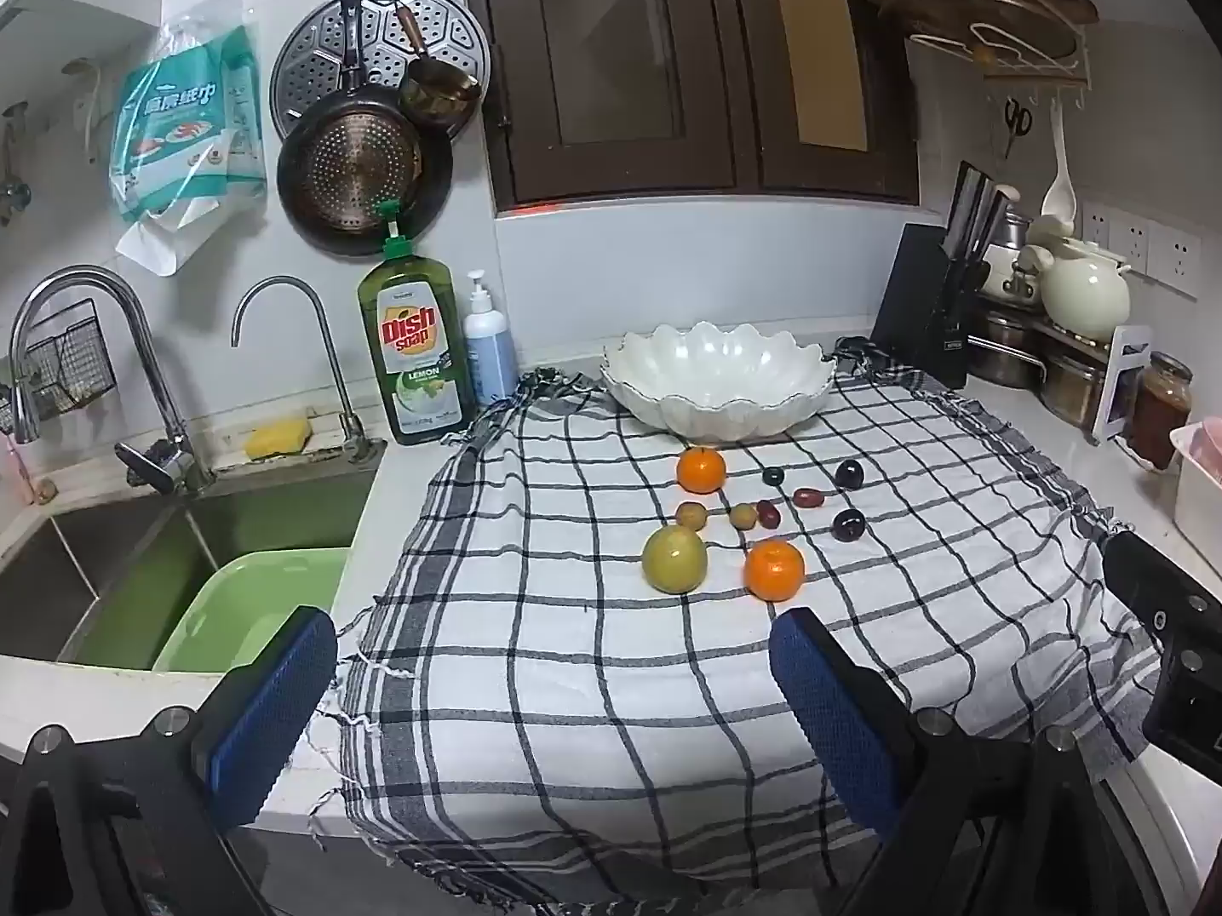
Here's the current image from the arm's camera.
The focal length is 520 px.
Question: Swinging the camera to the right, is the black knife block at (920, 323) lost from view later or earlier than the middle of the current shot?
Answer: Later.

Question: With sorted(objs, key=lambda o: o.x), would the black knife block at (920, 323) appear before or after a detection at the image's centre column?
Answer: After.

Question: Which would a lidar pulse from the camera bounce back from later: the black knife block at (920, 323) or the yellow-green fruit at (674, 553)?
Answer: The black knife block.

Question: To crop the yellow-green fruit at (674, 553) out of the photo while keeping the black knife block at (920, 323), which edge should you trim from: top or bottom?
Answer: Bottom.

